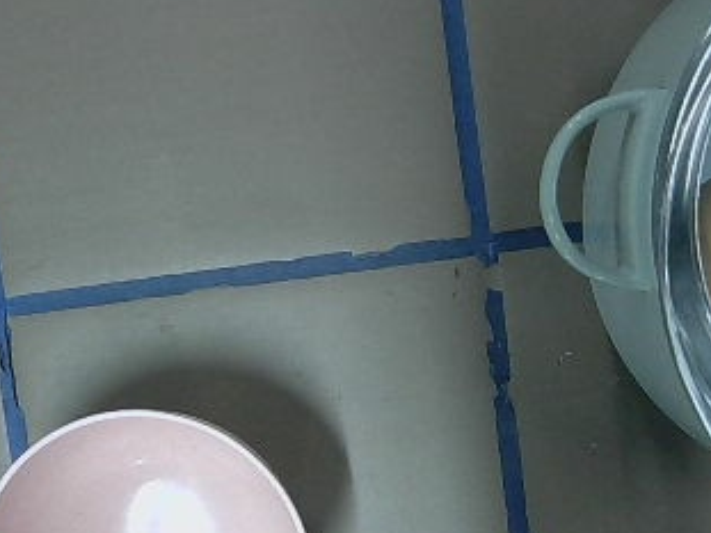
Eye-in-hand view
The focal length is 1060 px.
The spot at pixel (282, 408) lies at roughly fifty-two centimetres from the camera.
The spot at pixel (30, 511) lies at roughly forty-seven centimetres from the camera.
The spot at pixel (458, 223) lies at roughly fifty-one centimetres from the camera.
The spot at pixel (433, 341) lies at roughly fifty-one centimetres from the camera.
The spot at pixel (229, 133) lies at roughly fifty-one centimetres from the camera.
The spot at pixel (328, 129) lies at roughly fifty-one centimetres from the camera.
